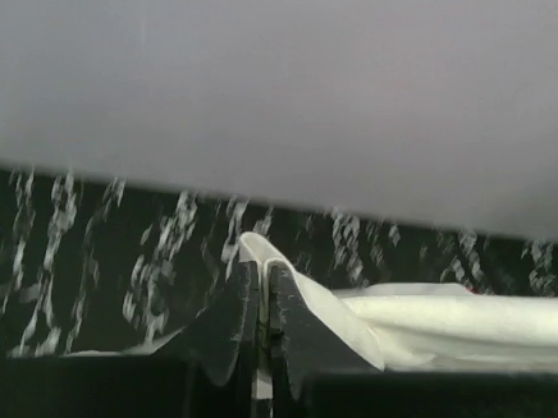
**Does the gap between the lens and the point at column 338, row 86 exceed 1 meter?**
No.

